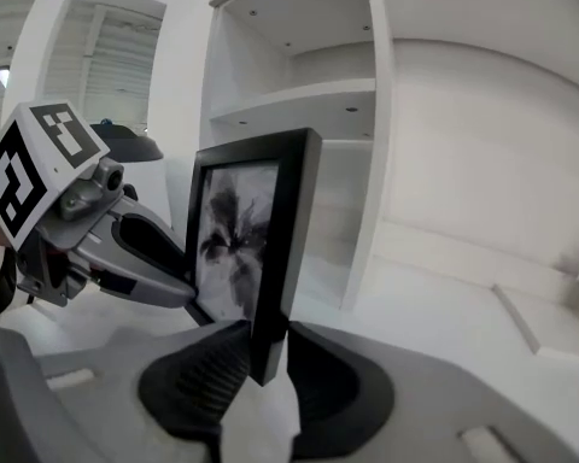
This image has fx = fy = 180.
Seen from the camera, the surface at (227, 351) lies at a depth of 7.9 cm.
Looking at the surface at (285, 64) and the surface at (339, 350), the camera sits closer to the surface at (339, 350).
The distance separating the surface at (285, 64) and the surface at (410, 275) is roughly 58.5 cm.
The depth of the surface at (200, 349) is 6.4 cm.
